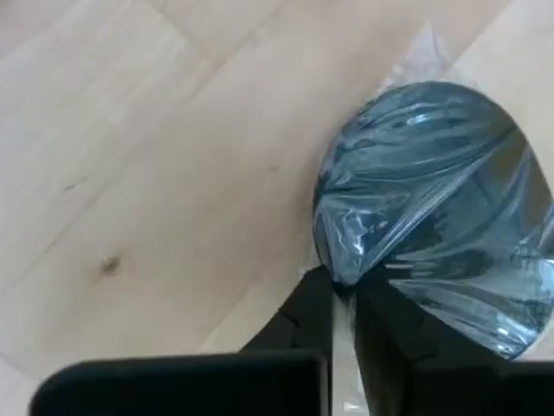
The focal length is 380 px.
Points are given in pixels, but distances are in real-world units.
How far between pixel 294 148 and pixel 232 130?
0.051 feet

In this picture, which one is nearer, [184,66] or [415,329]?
[415,329]

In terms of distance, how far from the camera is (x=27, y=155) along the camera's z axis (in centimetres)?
8.5

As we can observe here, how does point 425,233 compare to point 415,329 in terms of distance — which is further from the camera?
point 425,233

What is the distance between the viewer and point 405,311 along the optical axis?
0.241 ft

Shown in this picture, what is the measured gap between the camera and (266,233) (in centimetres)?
9.7

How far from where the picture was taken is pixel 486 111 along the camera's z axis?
3.90 inches

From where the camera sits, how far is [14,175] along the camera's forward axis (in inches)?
3.38

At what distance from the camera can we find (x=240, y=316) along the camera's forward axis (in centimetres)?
10.0

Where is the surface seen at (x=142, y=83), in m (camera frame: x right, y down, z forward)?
(-0.030, -0.027, 0.086)

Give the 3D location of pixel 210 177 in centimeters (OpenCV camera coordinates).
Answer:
(-1.6, -0.7, 9.2)

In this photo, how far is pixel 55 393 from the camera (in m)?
0.038

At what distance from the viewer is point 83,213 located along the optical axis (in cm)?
8.9

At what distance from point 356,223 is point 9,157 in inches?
3.15

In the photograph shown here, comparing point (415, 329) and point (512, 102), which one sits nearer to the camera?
point (415, 329)

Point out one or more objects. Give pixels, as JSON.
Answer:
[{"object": "plastic-wrapped dark disc", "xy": [438, 215]}]

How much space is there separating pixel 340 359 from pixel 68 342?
0.227 feet

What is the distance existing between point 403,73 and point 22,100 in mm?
87
